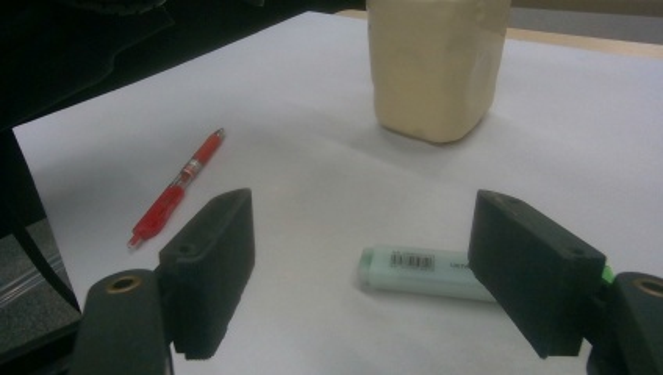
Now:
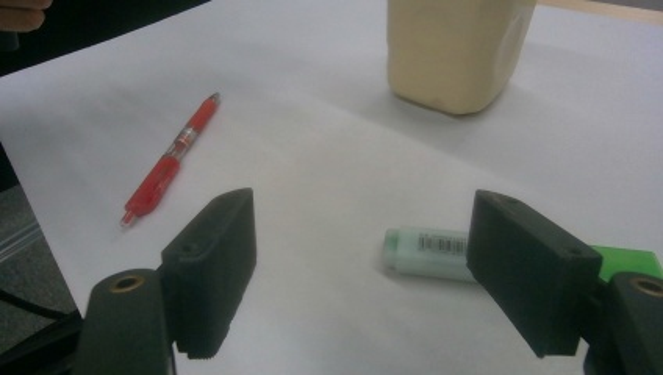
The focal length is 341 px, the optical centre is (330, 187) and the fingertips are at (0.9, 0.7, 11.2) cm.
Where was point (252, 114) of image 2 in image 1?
[252, 147]
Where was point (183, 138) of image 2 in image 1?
[188, 169]
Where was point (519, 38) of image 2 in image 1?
[492, 72]
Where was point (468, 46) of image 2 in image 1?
[440, 80]
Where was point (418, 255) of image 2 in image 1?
[390, 271]
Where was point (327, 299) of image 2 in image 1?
[308, 312]
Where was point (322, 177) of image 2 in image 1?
[312, 202]
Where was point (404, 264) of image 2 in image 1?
[377, 280]
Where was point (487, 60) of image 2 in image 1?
[458, 92]
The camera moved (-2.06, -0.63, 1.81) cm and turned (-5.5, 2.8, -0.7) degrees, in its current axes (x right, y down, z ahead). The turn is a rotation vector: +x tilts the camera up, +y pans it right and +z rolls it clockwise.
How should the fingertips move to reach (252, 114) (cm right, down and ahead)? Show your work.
Match in image 1: (252, 147)
Lens distortion: small
Without the rotation = (252, 147) rotated by (5.5, -2.8, 0.7) degrees = (234, 112)
Parallax in x = 234 - 252 = -18 px
Pixels from centre = 234 - 330 = -96 px
Depth = (focal length * move right - pixels from centre * move ahead) / parallax = (341 * (-2.06) - (-96) * 1.81) / (-18) = (-702.46 - (-173.76)) / (-18) = -528.7 / (-18) = 29.4 cm
Right of the camera = (x - centre x) * depth / focal length = (252 - 330) * 29.4 / 341 = -6.7 cm
Down from the camera = (y - centre y) * depth / focal length = (114 - 187) * 29.4 / 341 = -6.3 cm
From the fingertips = (right, down, depth) - fingertips = (-6.7, -6.3, 29.4) - (0.9, 0.7, 11.2) = (-7.6, -7.0, 18.2) cm
If I closed now, would that point be between the fingertips? no
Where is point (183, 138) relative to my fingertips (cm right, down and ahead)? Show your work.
Match in image 1: (188, 169)
Lens distortion: small
Without the rotation = (188, 169) rotated by (5.5, -2.8, 0.7) degrees = (167, 133)
Parallax in x = 167 - 183 = -16 px
Pixels from centre = 167 - 330 = -163 px
Depth = (focal length * move right - pixels from centre * move ahead) / parallax = (341 * (-2.06) - (-163) * 1.81) / (-16) = (-702.46 - (-295.03)) / (-16) = -407.43 / (-16) = 25.5 cm
Right of the camera ~ -11.1 cm
Down from the camera ~ -3.7 cm
From the fingertips = (right, down, depth) - fingertips = (-11.1, -3.7, 25.5) - (0.9, 0.7, 11.2) = (-12.0, -4.4, 14.3) cm
If I closed now, would that point be between the fingertips? no
